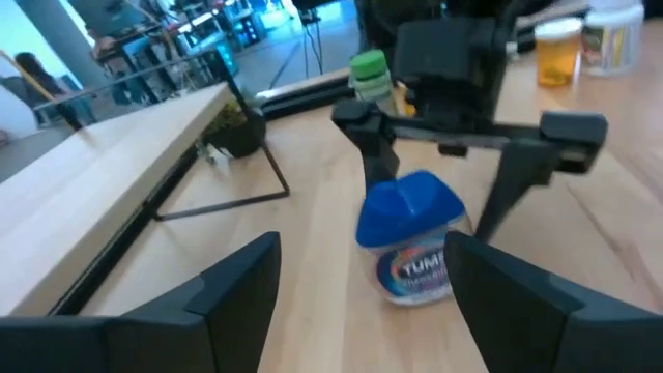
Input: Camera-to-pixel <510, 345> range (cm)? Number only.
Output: 7
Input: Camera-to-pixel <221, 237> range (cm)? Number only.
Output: 38
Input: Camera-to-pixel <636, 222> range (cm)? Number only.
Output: 23
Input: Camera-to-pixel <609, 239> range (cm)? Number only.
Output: 23
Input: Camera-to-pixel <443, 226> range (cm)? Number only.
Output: 19
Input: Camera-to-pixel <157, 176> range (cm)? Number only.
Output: 22
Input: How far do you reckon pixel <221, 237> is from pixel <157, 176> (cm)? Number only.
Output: 18
